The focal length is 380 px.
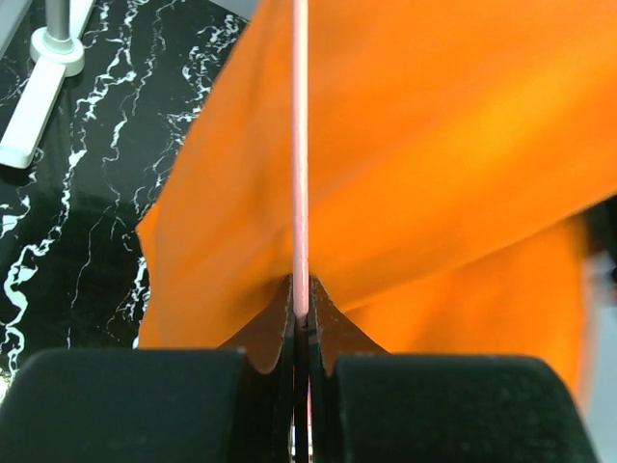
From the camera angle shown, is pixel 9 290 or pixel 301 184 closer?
pixel 301 184

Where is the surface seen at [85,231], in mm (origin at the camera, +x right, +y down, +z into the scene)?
(-269, -4, 447)

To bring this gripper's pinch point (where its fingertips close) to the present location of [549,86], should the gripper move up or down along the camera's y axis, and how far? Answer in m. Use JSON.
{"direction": "up", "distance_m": 0.066}

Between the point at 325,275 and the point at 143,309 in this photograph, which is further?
the point at 143,309

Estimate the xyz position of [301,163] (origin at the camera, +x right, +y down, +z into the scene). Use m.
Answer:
(-0.002, -0.020, 0.105)

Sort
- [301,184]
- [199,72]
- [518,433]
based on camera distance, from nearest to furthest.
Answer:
[518,433], [301,184], [199,72]

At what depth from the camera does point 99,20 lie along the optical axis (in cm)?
55.9

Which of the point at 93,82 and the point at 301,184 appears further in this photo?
the point at 93,82

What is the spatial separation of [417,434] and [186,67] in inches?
26.73

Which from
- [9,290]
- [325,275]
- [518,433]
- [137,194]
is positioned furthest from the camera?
[137,194]

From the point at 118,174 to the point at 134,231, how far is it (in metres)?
0.083

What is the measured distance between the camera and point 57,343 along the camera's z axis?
0.394 meters

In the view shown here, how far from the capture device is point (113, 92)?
0.530m

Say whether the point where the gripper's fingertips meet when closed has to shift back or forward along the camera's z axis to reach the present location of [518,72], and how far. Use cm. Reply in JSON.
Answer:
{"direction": "back", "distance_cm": 2.9}

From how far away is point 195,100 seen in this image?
594 mm

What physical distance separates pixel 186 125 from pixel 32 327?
33.5cm

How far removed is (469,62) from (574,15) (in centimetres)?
3.1

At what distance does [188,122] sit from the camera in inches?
22.58

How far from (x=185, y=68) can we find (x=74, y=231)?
32.5cm

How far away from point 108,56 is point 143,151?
0.162 m

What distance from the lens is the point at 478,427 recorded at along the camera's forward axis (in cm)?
3.0

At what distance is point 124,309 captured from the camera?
0.438 meters

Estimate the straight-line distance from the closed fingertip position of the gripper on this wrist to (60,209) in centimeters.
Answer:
41.8

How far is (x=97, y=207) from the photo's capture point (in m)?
0.463

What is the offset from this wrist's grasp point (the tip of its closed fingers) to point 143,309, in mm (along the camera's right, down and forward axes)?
(-197, 69, 297)

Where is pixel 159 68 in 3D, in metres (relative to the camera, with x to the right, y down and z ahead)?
(-0.235, -0.261, 0.583)

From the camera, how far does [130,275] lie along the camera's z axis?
454mm
